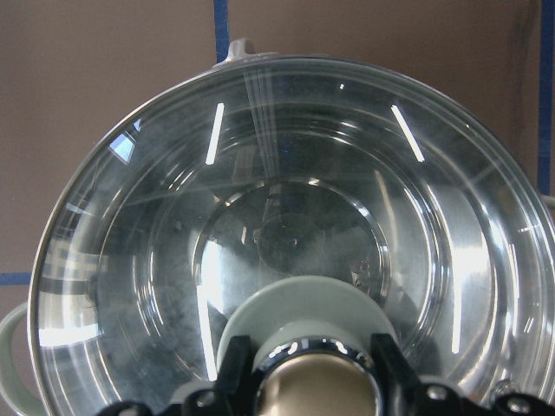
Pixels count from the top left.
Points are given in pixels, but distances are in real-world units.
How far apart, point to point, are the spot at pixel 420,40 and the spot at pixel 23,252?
about 14 inches
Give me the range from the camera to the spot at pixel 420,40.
about 12 inches
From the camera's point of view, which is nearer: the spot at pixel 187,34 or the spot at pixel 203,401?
the spot at pixel 203,401
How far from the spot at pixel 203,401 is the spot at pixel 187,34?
about 10 inches
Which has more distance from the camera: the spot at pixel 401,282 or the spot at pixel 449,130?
the spot at pixel 401,282
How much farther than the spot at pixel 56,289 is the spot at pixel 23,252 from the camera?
about 5 inches
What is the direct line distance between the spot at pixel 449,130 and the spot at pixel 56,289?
about 7 inches
